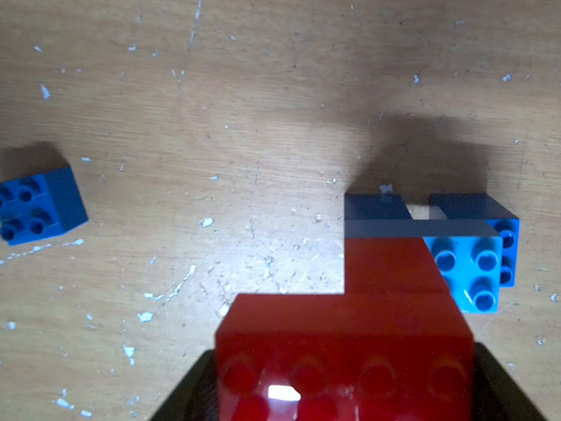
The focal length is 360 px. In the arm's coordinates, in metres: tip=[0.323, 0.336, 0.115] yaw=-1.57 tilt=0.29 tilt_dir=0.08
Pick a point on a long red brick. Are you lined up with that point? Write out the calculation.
Long red brick: at (345, 343)
Spot straight below the gripper: (334, 367)
Gap right in the image ≈ 0.003 m
Gap up in the image ≈ 0.016 m
Image right, in the arm's axes = (cos(yaw), sin(yaw)) = (cos(-1.57), sin(-1.57)) = (0.001, -1.000)
Image up, in the arm's axes = (-sin(yaw), cos(yaw)) = (1.000, 0.001)
Move = gap right · image right + gap up · image up = 0.003 · (0.001, -1.000) + 0.016 · (1.000, 0.001) = (0.016, -0.003) m
New position = tip + move = (0.323, 0.336) + (0.016, -0.003) = (0.339, 0.333) m
Length of the move = √(0.016² + (-0.003)²) = 0.016 m
Lined up (within 0.02 m)? 0.016 < 0.02, so yes
